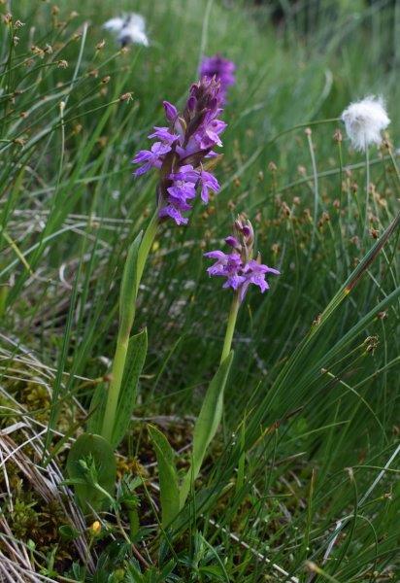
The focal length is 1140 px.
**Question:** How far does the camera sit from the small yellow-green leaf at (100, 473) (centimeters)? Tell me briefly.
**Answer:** The camera is separated from the small yellow-green leaf at (100, 473) by 48.1 centimeters.

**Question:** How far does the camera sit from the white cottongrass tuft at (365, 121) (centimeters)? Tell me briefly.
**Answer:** The camera is separated from the white cottongrass tuft at (365, 121) by 60.1 centimeters.

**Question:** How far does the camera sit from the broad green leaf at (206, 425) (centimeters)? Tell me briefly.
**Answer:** The camera is separated from the broad green leaf at (206, 425) by 47.4 centimeters.

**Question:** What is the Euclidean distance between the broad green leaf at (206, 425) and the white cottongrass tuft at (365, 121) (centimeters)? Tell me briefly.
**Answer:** Straight-line distance, the broad green leaf at (206, 425) to the white cottongrass tuft at (365, 121): 21.0 centimeters.

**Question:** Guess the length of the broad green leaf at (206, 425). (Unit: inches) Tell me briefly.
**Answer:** A ruler laid along the broad green leaf at (206, 425) would read about 2.7 inches.

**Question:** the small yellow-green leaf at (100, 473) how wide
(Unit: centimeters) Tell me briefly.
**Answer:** The width of the small yellow-green leaf at (100, 473) is 2.0 centimeters.

